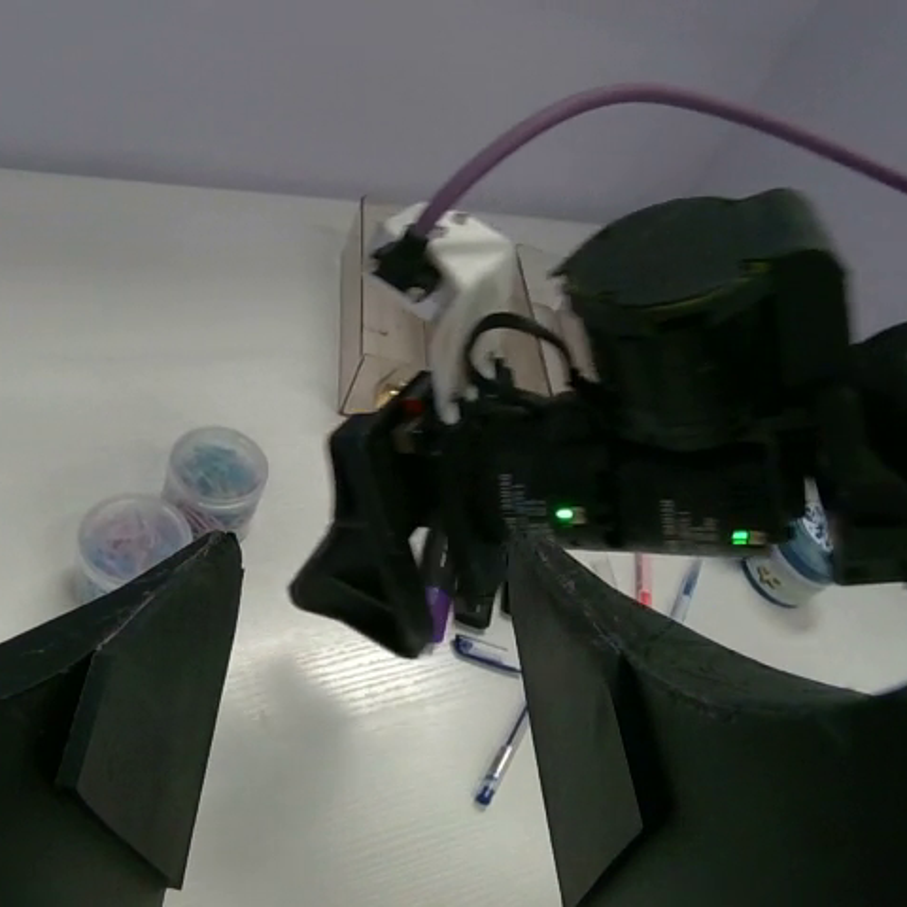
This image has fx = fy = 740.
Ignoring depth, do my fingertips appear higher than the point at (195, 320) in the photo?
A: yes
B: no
B
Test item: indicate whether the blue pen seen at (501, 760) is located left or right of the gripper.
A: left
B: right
B
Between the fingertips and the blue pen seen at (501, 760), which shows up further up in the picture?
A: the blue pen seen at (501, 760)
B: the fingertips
B
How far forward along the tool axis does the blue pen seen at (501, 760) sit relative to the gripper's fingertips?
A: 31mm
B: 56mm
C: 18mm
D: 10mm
B
